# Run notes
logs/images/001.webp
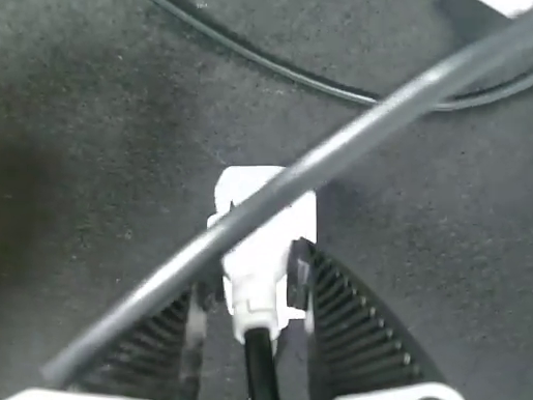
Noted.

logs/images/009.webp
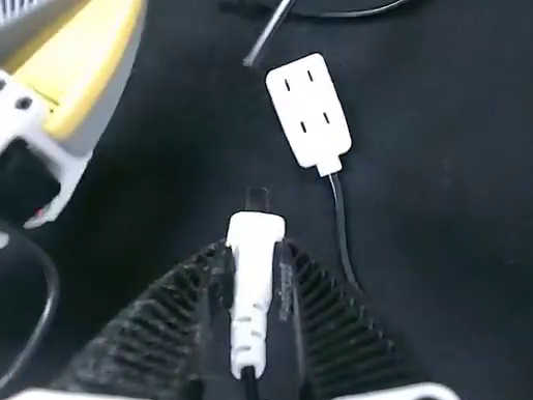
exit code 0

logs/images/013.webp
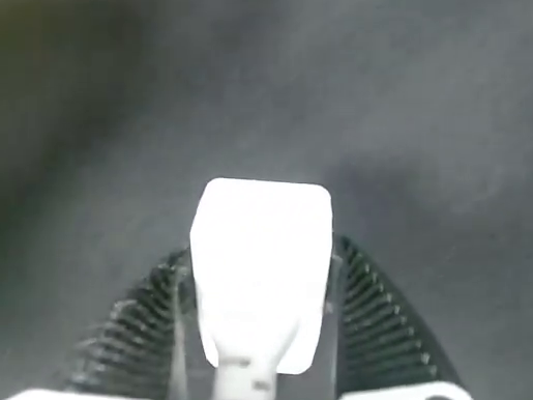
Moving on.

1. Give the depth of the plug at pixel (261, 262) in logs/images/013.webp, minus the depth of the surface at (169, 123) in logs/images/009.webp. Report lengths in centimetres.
-13.0 centimeters
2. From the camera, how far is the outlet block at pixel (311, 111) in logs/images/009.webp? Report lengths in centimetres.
22.2 centimeters
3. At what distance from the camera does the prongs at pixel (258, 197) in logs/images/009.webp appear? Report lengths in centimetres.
14.9 centimeters
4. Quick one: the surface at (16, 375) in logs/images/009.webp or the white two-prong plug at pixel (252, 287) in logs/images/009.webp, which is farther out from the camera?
the surface at (16, 375) in logs/images/009.webp
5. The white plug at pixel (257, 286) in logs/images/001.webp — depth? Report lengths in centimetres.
12.7 centimeters
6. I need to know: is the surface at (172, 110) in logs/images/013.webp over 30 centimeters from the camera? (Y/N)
N
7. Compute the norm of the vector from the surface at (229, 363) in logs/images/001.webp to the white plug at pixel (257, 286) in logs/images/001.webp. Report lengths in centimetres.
7.8 centimeters
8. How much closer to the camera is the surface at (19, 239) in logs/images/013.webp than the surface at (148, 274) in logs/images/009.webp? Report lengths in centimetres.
7.4 centimeters
